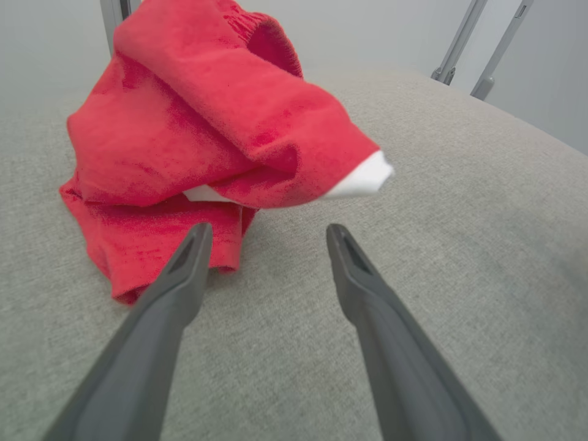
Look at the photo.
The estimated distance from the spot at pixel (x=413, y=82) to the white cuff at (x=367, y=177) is 0.423 meters.
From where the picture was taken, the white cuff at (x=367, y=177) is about 0.096 meters away.
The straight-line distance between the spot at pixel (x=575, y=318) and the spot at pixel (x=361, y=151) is 0.193 meters.
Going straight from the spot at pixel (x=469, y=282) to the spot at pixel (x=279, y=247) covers 0.115 meters.
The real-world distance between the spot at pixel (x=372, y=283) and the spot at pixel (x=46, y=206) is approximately 0.176 meters.
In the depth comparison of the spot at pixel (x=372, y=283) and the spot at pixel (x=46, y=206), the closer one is the spot at pixel (x=372, y=283).
